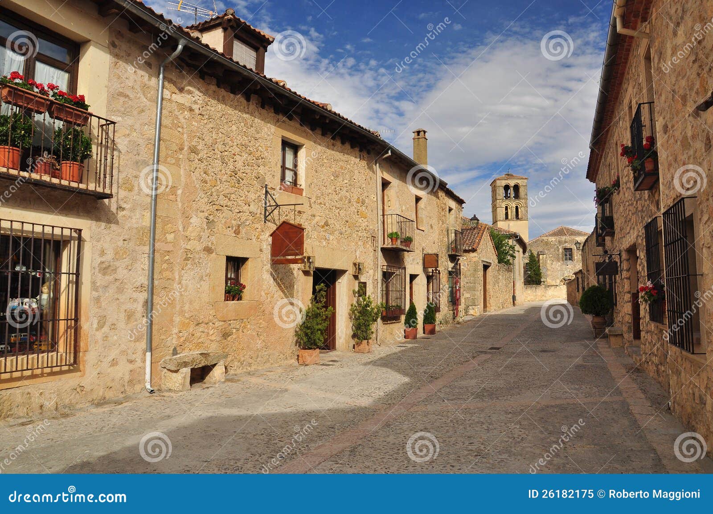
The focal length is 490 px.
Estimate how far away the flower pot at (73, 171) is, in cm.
583.6
